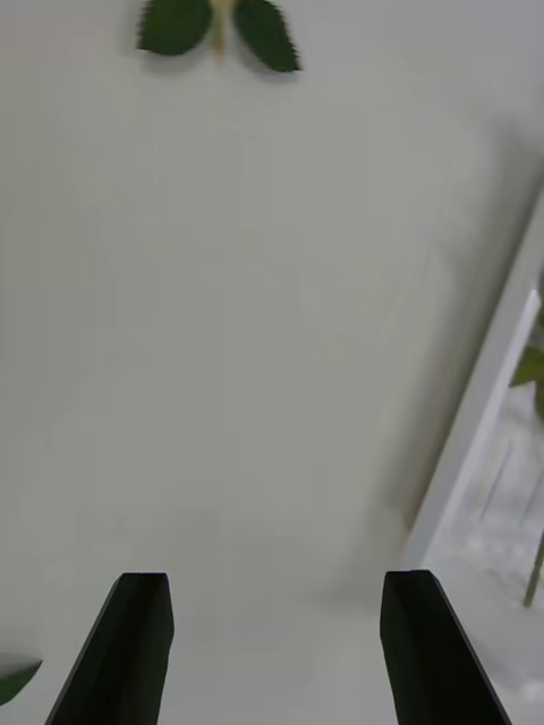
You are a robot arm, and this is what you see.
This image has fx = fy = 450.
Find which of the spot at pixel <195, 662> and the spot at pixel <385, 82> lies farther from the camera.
The spot at pixel <195, 662> lies farther out.

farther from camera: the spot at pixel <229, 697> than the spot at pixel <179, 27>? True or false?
true

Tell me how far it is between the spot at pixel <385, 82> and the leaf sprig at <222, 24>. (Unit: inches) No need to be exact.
My estimate is 4 in.

